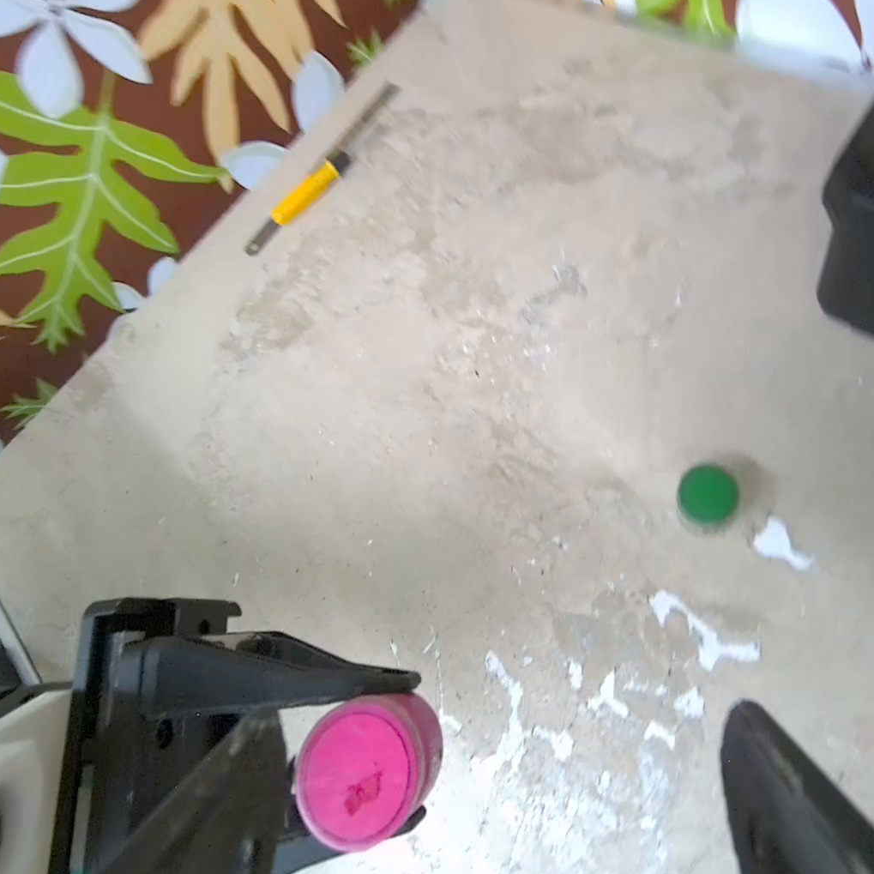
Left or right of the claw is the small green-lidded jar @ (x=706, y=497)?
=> With respect to the fingers, the small green-lidded jar @ (x=706, y=497) is located on the right.
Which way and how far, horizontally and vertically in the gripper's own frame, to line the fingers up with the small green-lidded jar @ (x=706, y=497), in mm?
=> The sideways and vertical offset from the gripper's axis to the small green-lidded jar @ (x=706, y=497) is 112 mm to the right and 97 mm down.
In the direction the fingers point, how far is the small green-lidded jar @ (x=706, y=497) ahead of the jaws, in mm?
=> The along-axis distance from the fingertips to the small green-lidded jar @ (x=706, y=497) works out to 205 mm.
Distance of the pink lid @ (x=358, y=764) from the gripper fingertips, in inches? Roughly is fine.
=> The Euclidean distance from the gripper fingertips to the pink lid @ (x=358, y=764) is 3 in.
